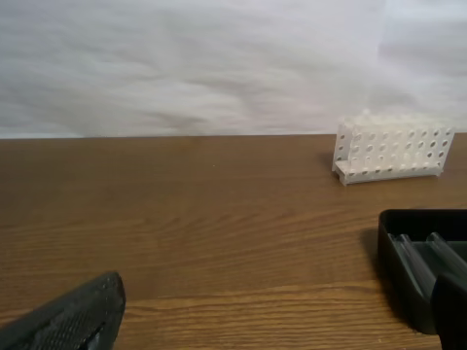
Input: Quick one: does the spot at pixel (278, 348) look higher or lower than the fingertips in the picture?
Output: The spot at pixel (278, 348) is lower in the picture.
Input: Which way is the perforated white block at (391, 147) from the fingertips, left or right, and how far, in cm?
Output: Lining my fingers up with the perforated white block at (391, 147) takes a sideways move of 16.4 centimeters right.
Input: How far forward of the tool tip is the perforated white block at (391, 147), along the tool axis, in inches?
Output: The approach depth from the fingertips to the perforated white block at (391, 147) is about 14.9 inches.
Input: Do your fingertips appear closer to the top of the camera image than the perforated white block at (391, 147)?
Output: No.
